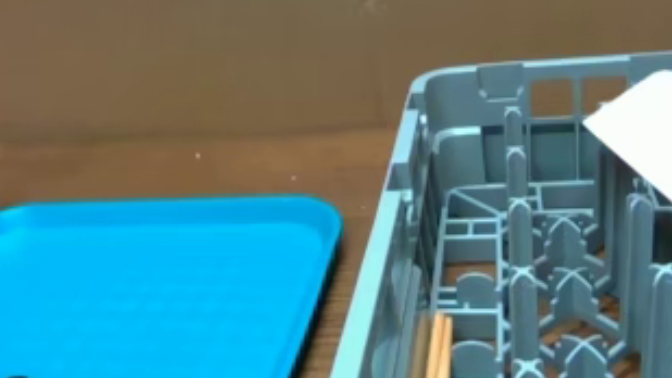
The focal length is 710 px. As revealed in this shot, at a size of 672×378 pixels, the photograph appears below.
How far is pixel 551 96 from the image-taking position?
17.80 inches

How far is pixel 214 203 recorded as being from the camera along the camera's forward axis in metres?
0.525

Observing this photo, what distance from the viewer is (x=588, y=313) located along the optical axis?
0.355 meters

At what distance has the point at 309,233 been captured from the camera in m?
0.497

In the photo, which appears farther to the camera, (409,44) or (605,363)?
(409,44)

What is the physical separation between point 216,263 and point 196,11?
0.859 feet

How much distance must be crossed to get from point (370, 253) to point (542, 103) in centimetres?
22.5

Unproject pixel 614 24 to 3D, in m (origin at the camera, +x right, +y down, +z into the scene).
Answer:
(0.224, -0.132, 0.547)

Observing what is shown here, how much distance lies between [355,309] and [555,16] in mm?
392

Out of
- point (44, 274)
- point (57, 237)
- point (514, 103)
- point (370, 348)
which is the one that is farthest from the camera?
point (57, 237)

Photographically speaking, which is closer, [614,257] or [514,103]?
[614,257]

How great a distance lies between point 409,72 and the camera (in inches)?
24.04

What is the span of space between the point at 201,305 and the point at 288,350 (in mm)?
82

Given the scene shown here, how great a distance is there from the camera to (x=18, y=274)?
511mm

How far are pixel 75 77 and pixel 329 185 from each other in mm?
303

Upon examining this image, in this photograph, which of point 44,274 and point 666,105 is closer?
point 666,105

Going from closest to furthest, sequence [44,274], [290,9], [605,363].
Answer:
[605,363] → [44,274] → [290,9]

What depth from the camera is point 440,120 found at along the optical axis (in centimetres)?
45.8

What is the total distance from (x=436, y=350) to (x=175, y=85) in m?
0.434

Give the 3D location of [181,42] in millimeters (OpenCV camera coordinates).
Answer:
(-140, -135, 651)

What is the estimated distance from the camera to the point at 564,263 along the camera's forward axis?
1.324 feet

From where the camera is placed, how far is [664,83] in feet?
1.057

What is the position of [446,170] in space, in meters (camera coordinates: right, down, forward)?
(0.075, -0.013, 0.470)
